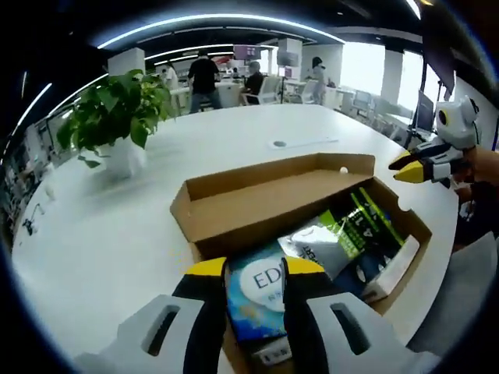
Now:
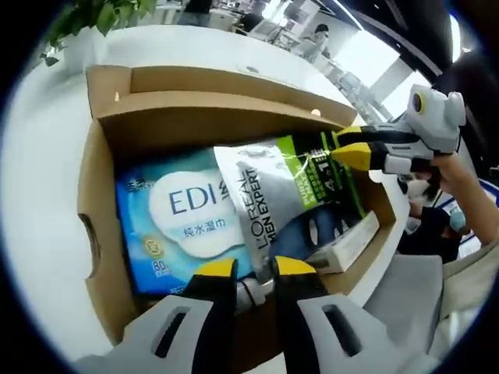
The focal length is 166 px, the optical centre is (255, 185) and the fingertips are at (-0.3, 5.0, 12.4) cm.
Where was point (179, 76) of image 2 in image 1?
[226, 179]
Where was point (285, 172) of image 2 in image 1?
[331, 238]
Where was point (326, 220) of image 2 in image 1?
[369, 261]
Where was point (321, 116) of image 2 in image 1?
[349, 173]
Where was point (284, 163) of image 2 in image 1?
[329, 232]
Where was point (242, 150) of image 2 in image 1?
[297, 234]
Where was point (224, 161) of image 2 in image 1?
[287, 246]
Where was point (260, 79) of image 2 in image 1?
[291, 159]
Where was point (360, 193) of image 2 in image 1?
[396, 226]
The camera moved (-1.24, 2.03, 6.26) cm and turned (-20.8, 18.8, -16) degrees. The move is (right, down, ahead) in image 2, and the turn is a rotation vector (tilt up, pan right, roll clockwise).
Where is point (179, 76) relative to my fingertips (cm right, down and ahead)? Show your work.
Match in image 1: (226, 179)
Lens distortion: too large to triangulate
Estimated depth: about 18.2 cm
Right of the camera: about -11.0 cm
Down from the camera: about -15.8 cm
From the fingertips = (right, down, depth) - fingertips = (-11.0, -15.8, 18.2) - (-0.3, 5.0, 12.4) = (-10.7, -20.8, 5.8) cm
Between the fingers? no
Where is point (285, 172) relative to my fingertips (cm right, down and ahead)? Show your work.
Match in image 1: (331, 238)
Lens distortion: too large to triangulate
Estimated depth: about 15.1 cm
Right of the camera = (x - centre x) * depth / focal length = (285 - 255) * 15.1 / 166 = 2.7 cm
Down from the camera = (y - centre y) * depth / focal length = (172 - 185) * 15.1 / 166 = -1.2 cm
From the fingertips = (right, down, depth) - fingertips = (2.7, -1.2, 15.1) - (-0.3, 5.0, 12.4) = (3.0, -6.2, 2.7) cm
Between the fingers? no
